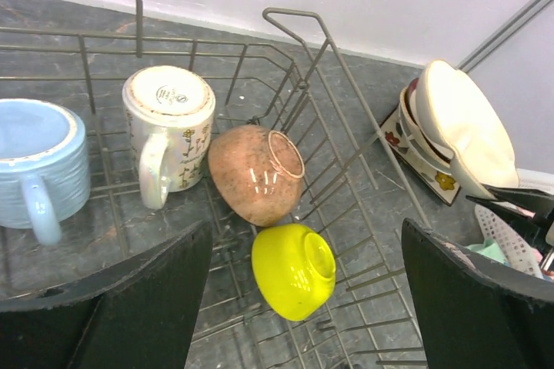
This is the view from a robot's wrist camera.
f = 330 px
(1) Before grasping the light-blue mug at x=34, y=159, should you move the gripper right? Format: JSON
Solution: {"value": false}
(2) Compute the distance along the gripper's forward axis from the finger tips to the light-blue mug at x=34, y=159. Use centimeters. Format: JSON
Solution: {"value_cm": 10.7}
